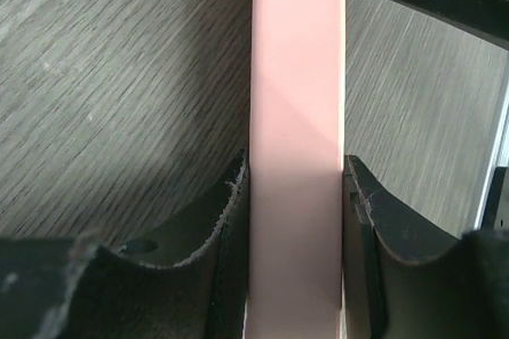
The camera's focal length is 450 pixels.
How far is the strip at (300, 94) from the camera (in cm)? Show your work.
Actual size ≈ 2.6 cm
Endpoints: (250, 94), (343, 95)
Size in pixels = √((343 − 250)² + (95 − 94)²) = 93 px
Distance from the camera = focal length × actual size / size in pixels = 450 × 2.6 / 93 = 12.6 cm
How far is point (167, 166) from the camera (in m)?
0.135
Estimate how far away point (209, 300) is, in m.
0.064
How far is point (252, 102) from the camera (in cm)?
13.0
